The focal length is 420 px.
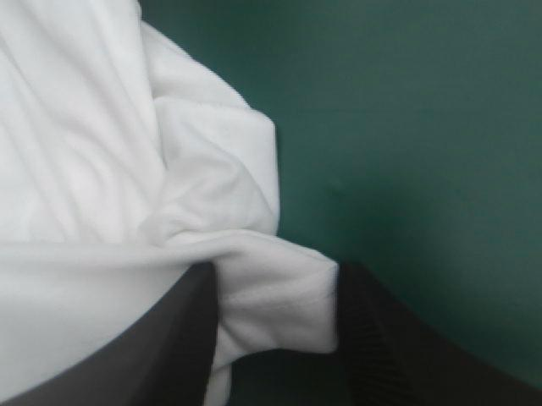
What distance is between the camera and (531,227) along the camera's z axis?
115mm

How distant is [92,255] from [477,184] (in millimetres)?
109

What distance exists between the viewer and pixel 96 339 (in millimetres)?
117

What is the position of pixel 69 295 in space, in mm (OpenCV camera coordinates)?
(-55, 31, 117)

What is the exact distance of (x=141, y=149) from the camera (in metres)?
0.128

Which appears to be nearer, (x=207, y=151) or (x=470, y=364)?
(x=470, y=364)

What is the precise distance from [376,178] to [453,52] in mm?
42

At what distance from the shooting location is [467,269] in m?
0.118

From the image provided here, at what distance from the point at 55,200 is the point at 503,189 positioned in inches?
5.17

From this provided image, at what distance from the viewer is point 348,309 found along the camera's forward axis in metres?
0.107

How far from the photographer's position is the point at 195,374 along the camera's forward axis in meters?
0.096

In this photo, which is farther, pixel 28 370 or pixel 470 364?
pixel 28 370

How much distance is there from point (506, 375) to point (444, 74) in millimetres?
84

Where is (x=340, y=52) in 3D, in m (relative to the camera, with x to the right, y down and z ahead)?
(0.021, -0.040, 0.129)

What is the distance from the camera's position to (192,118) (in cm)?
12.5

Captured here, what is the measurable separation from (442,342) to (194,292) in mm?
54

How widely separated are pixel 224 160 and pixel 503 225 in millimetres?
79

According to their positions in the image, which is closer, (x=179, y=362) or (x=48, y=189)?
(x=179, y=362)

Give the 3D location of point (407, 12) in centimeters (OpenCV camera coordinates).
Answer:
(4.1, -5.1, 12.5)

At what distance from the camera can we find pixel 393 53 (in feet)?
0.411

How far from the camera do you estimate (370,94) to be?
12.6 cm
